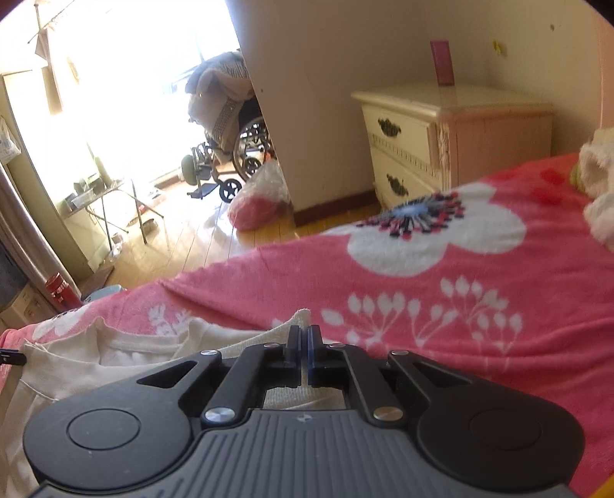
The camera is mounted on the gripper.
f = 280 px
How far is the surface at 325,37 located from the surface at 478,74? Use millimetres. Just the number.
612
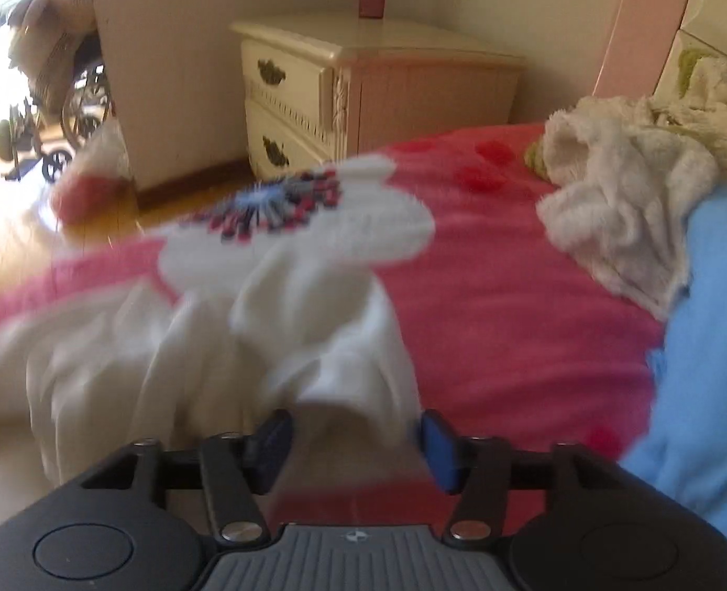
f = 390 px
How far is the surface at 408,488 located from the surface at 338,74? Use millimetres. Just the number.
521
